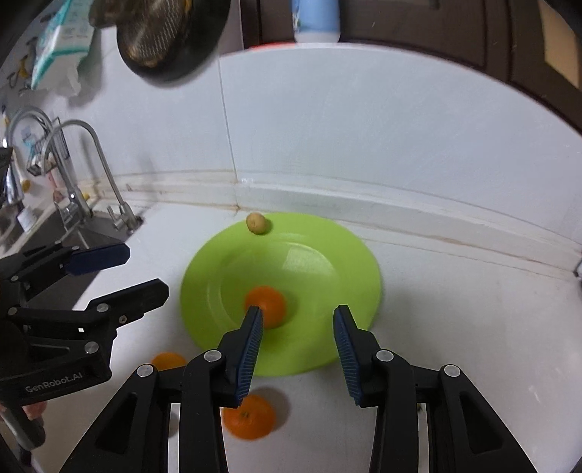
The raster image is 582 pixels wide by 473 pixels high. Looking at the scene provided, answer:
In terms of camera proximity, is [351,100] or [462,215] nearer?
[351,100]

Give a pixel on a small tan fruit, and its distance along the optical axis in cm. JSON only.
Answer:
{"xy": [257, 222], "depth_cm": 30.7}

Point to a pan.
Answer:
(166, 30)

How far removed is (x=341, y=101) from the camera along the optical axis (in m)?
0.242

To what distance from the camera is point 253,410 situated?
0.131 meters

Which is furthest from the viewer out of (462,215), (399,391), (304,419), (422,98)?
(462,215)

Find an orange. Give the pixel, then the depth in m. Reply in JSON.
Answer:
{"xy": [268, 303], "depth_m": 0.200}

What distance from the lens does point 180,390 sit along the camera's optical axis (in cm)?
6.0

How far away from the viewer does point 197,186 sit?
38.1cm

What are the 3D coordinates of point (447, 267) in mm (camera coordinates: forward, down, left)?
(257, 38, -207)

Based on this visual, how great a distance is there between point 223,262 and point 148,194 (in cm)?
30.4

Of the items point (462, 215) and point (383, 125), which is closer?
point (383, 125)

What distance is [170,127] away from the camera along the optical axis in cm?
33.1

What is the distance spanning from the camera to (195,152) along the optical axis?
13.91 inches

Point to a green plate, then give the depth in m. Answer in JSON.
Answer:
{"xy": [333, 261], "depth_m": 0.268}

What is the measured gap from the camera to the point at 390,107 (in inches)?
8.90

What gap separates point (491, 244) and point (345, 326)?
33.5 centimetres

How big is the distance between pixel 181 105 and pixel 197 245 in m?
0.224

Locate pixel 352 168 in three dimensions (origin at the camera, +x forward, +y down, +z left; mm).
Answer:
(297, -92, -81)

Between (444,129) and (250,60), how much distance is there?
0.835 ft

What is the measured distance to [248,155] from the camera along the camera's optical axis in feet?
1.086
